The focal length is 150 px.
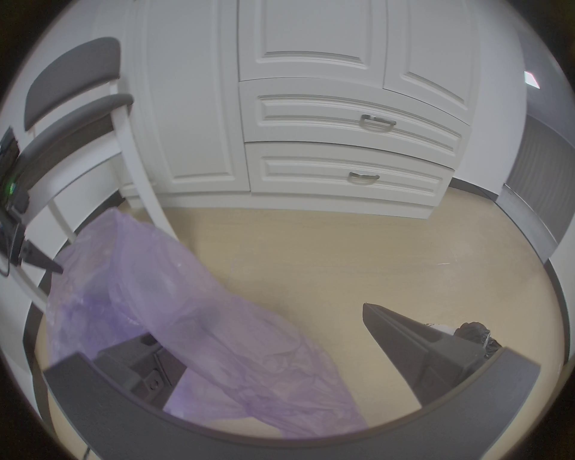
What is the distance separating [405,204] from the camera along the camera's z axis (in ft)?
1.766

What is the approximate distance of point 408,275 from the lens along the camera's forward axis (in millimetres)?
381

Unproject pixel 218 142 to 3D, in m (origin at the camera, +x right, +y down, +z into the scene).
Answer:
(-0.225, -0.288, 0.443)

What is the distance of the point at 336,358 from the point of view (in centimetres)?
24.8

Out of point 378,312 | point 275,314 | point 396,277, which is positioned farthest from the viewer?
point 396,277

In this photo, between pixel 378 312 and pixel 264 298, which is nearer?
pixel 378 312

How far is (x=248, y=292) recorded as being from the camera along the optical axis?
36.5 centimetres

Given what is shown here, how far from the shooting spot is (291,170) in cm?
49.9

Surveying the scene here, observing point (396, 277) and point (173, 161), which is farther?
point (173, 161)

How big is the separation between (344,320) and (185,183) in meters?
0.710

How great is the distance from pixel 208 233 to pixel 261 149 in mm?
340

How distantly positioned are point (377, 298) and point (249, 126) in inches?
23.40

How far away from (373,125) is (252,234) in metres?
0.511

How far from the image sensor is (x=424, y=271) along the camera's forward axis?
0.383 meters

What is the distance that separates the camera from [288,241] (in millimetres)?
493

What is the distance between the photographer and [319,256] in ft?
1.468

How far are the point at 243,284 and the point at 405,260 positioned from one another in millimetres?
497

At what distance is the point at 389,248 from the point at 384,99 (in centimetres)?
45.7

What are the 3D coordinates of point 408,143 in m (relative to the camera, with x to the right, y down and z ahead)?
(0.388, -0.274, 0.375)

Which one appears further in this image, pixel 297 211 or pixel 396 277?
pixel 297 211

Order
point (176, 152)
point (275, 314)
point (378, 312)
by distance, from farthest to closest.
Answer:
point (176, 152), point (275, 314), point (378, 312)

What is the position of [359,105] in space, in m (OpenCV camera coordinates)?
(0.202, -0.346, 0.334)

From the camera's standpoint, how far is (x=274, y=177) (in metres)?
0.522
